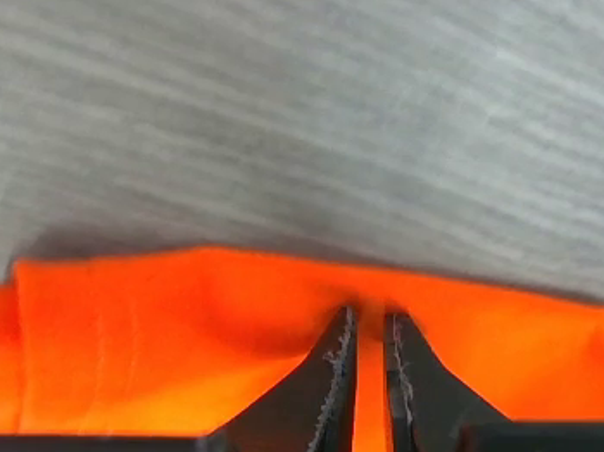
**Question:** At what distance from the camera does point column 40, row 428 appear?
**Answer:** I'd say 14 cm.

**Question:** Tell me if point column 404, row 14 is nearer to the camera than 6 cm. (Y/N)
**Answer:** N

**Question:** how far away is point column 489, row 12 from the camera in this shot
**Answer:** About 13 cm.

**Question:** Depth estimate for point column 492, row 280, please.
**Answer:** 16 cm, roughly.

